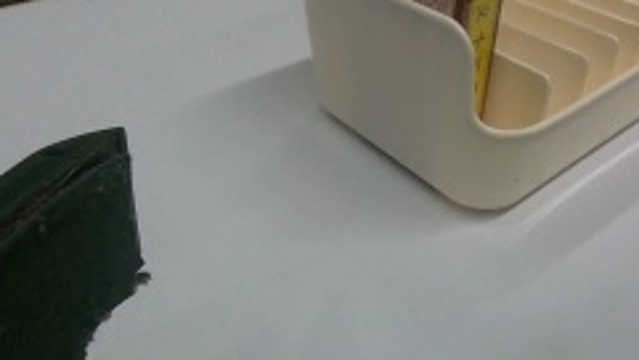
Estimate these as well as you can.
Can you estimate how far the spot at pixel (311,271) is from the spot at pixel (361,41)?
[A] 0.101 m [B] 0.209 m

[A] 0.101 m

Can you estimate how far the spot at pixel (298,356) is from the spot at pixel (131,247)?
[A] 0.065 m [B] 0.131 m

[B] 0.131 m

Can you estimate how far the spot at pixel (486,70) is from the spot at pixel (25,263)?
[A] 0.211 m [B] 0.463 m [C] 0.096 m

[A] 0.211 m

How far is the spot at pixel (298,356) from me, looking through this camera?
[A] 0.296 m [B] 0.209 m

[B] 0.209 m

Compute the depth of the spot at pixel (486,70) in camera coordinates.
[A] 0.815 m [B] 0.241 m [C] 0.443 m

[B] 0.241 m

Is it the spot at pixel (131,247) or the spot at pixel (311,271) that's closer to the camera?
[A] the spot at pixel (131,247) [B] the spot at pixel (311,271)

[A] the spot at pixel (131,247)

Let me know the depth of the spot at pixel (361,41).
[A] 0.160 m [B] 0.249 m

[B] 0.249 m

